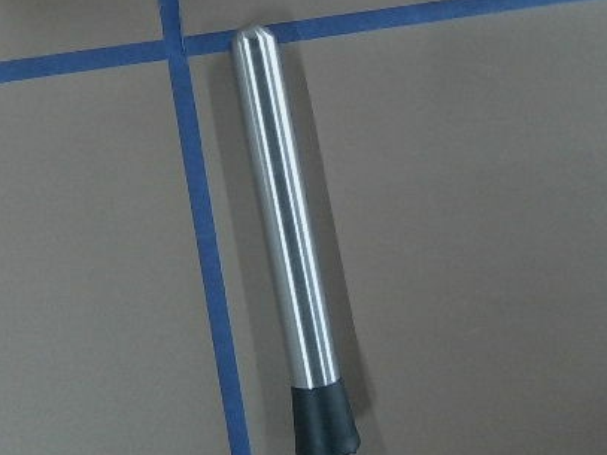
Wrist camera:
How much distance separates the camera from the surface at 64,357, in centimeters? 34.4 centimeters from the camera.
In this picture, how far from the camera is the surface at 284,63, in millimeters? Looks like 343 millimeters.
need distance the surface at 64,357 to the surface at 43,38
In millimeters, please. Straight line: 157 millimeters.
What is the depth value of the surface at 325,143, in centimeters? I'd say 34.9 centimeters.
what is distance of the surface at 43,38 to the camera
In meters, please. That's 0.328 meters.
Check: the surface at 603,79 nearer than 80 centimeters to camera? yes
